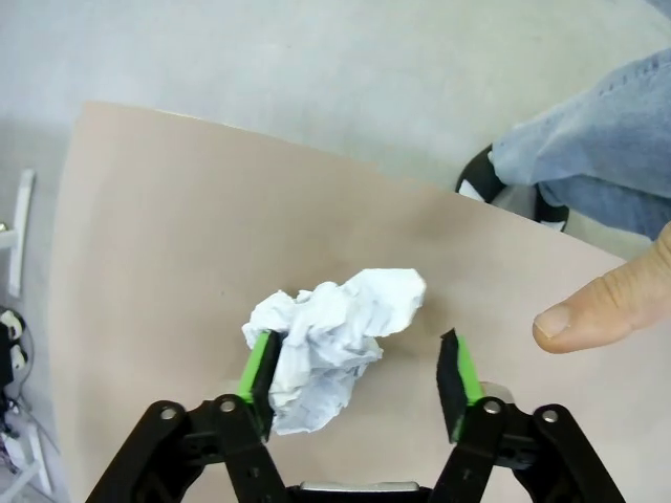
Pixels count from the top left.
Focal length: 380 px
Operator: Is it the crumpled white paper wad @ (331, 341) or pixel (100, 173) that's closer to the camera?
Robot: the crumpled white paper wad @ (331, 341)
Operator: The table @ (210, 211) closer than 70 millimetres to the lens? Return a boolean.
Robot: false
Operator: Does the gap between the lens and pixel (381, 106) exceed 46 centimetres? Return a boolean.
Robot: true
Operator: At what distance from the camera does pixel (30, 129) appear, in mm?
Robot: 995 millimetres
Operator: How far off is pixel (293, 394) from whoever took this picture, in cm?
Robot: 13.2 centimetres
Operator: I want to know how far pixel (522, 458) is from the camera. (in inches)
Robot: 3.5 inches
